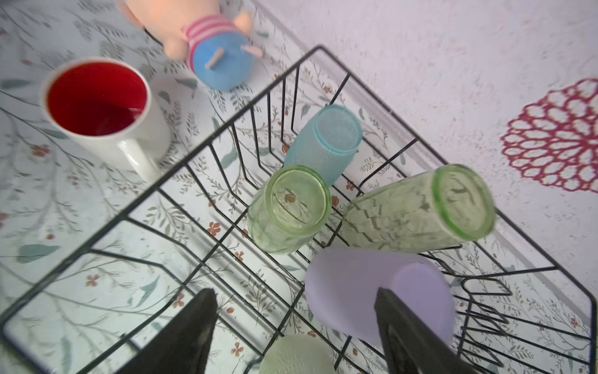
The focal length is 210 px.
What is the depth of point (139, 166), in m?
0.21
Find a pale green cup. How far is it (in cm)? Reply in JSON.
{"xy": [294, 355], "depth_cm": 19.5}
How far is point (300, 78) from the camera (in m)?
0.38
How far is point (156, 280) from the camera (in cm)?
23.3
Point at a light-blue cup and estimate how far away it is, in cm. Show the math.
Location: (326, 142)
Edge pixels: (301, 129), (351, 161)
Size in the image = √((351 − 301)² + (161 − 129)²) = 59 px
Physical size ≈ 6.0 cm
Distance from the camera = focal length × physical size ÷ size in the image = 210 × 6.0 ÷ 59 = 21.4 cm
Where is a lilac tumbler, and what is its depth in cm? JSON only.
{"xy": [362, 288], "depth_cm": 15.9}
